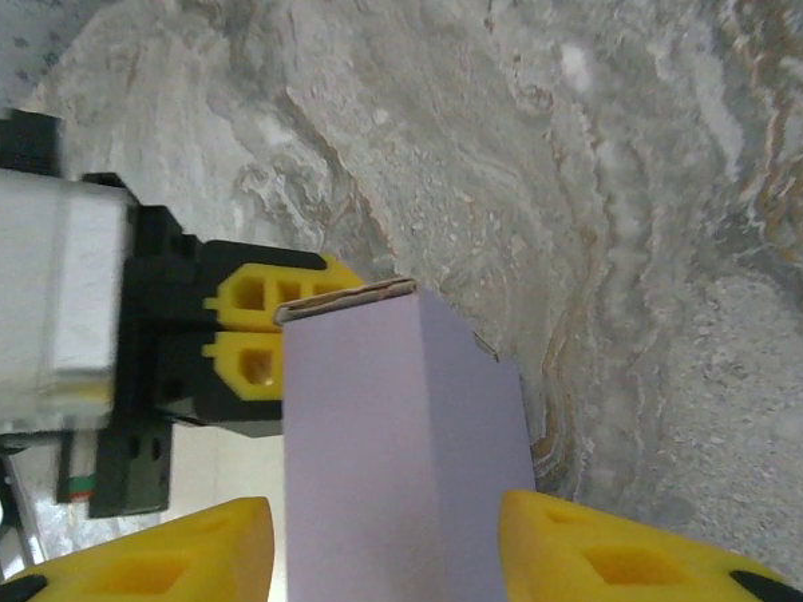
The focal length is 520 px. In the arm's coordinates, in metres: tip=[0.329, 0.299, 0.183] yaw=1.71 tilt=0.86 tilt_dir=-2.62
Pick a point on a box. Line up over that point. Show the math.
Box: pixel (407, 447)
Where the gripper would land: (426, 516)
Gap right in the image ~ -0.004 m
Gap up in the image ~ 0.015 m
Image right, in the arm's axes = (cos(yaw), sin(yaw)) = (cos(1.71), sin(1.71)) = (-0.139, 0.990)
Image up, in the arm's axes = (-sin(yaw), cos(yaw)) = (-0.990, -0.139)
Move = gap right * image right + gap up * image up = -0.004 * (-0.139, 0.990) + 0.015 * (-0.990, -0.139) = (-0.014, -0.006) m
Goal = tip + move = (0.329, 0.299) + (-0.014, -0.006) = (0.315, 0.293) m
Distance to move = sqrt((-0.014)**2 + (-0.006)**2) = 0.015 m
Already lined up (within 0.02 m)? 0.015 < 0.02, so yes
